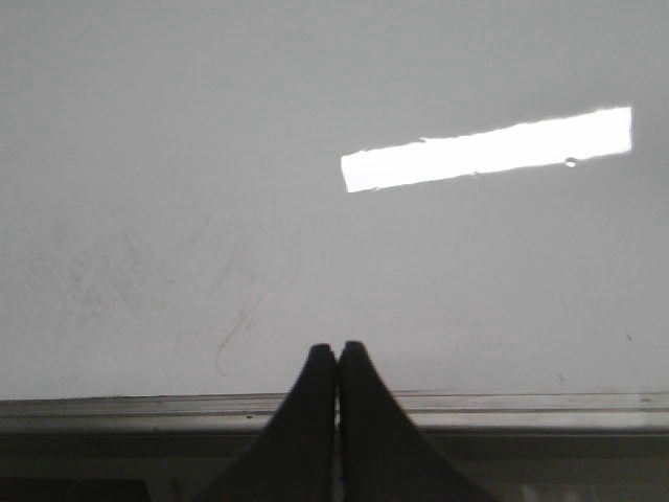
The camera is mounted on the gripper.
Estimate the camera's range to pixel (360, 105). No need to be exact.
I'd say 33 cm.
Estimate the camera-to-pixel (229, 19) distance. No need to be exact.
The camera is 37 cm from pixel (229, 19).
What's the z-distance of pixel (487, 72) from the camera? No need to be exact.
Close to 31 cm.
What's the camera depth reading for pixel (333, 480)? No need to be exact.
I'd estimate 9 cm.
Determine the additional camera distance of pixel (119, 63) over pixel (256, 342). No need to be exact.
Approximately 9 cm.
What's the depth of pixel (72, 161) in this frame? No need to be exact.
About 37 cm from the camera.
